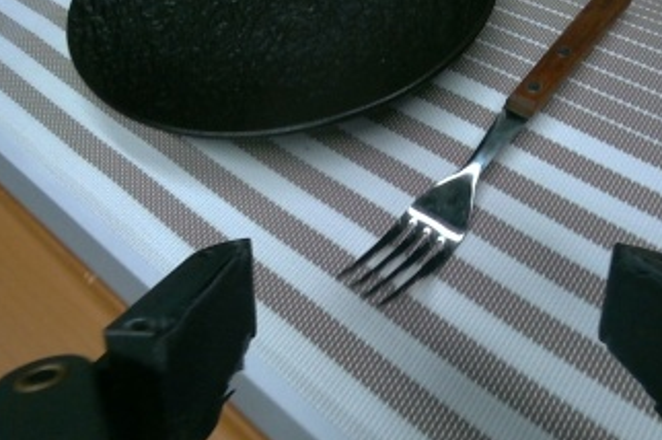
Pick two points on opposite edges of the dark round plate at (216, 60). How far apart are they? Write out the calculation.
Actual size ~ 17.0 cm
Edges: (72, 59), (453, 59)
Size in pixels = 453 - 72 = 381 px
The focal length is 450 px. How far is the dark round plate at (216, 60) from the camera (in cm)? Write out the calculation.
Distance from the camera = focal length * actual size / size in pixels = 450 * 17.0 / 381 = 20.1 cm
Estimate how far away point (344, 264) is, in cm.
16.9
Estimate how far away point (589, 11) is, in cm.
21.0
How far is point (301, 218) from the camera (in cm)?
17.9
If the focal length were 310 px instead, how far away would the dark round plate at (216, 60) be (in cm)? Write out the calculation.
Distance from the camera = focal length * actual size / size in pixels = 310 * 17.0 / 381 = 13.8 cm
